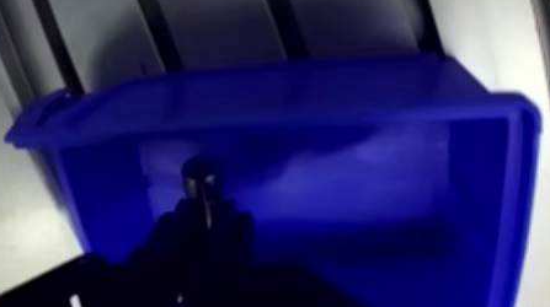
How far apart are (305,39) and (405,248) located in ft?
0.33

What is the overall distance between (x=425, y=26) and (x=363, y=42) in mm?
26

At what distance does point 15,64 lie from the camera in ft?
0.65

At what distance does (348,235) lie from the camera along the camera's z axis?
20.4 cm

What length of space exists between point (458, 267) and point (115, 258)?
14.7 cm

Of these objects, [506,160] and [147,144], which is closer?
[506,160]

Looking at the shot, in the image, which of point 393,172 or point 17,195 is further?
point 17,195

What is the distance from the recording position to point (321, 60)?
0.586 feet

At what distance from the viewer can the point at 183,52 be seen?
18.7cm

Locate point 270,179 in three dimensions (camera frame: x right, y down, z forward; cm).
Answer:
(-0.2, 1.1, 20.0)

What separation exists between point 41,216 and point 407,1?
7.84 inches

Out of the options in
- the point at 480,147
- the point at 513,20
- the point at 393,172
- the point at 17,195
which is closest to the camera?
the point at 480,147

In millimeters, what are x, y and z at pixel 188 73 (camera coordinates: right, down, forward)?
(-35, -32, 186)

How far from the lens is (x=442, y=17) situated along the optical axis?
165mm

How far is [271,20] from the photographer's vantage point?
0.581ft

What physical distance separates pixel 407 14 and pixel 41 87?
16.6cm

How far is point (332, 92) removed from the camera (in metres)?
0.13

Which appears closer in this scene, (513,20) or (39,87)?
(513,20)

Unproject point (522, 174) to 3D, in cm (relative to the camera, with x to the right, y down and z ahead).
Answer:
(6.3, 0.5, 10.9)

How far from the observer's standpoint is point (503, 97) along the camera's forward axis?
10.6 centimetres

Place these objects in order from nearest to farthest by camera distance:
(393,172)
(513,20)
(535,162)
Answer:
(535,162)
(513,20)
(393,172)

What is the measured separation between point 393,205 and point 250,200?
0.203 feet

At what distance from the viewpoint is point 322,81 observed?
0.469 feet
